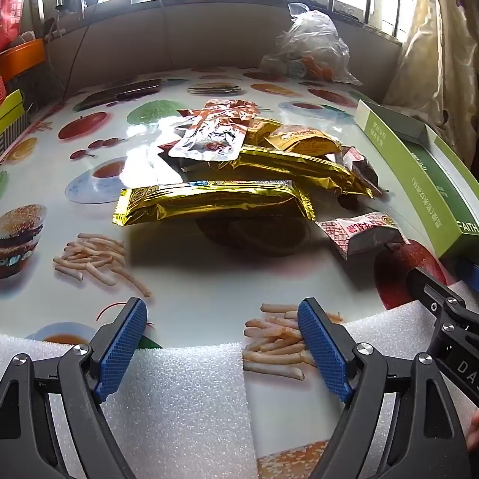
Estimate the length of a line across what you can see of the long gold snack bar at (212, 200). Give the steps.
Physical size ≈ 2.3 cm
Endpoints: (212, 180), (213, 216)
Apparent size = sqrt((213 - 212)^2 + (216 - 180)^2) = 36 px
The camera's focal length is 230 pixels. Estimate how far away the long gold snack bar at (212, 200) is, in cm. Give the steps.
Depth = focal length * physical size / apparent size = 230 * 2.3 / 36 = 14.7 cm
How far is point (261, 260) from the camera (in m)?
0.139
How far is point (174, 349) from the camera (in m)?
0.105
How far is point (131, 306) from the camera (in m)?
0.103
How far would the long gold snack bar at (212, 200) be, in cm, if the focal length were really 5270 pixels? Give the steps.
Depth = focal length * physical size / apparent size = 5270 * 2.3 / 36 = 336.7 cm
